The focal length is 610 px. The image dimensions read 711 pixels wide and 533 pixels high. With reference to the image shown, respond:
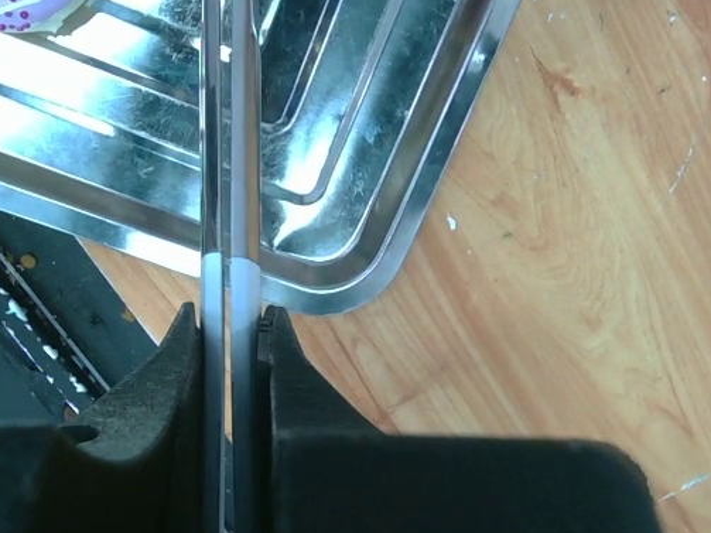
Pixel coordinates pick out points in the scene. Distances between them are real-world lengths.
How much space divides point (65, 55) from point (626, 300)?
0.265 m

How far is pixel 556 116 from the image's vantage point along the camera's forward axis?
265 millimetres

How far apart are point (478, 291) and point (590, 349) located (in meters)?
0.063

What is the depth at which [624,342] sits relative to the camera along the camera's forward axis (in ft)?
0.999

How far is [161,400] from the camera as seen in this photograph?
0.086 metres

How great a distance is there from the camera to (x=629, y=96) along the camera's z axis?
0.269 m

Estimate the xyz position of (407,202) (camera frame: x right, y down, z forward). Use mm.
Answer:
(20, -26, 255)

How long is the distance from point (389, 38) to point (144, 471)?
21.6 centimetres

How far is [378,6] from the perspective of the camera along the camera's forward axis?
0.776 feet

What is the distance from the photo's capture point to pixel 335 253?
0.860 ft

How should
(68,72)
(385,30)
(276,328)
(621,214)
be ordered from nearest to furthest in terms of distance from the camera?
(276,328) < (68,72) < (385,30) < (621,214)

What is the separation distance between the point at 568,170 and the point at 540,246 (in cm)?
3.5

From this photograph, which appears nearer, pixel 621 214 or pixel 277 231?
pixel 277 231

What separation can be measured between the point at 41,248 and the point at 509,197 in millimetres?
207

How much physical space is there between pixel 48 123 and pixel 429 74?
153mm

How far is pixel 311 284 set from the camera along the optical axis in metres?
0.258

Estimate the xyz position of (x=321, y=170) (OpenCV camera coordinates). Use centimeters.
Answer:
(-1.5, -4.0, 25.1)

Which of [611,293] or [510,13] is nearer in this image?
[510,13]

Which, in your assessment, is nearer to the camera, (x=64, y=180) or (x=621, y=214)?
(x=64, y=180)

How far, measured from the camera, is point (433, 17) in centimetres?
24.2

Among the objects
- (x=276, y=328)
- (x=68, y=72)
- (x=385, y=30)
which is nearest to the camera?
(x=276, y=328)

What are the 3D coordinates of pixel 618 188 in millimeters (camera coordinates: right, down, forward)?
(112, -34, 281)

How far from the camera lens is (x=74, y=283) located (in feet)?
0.862
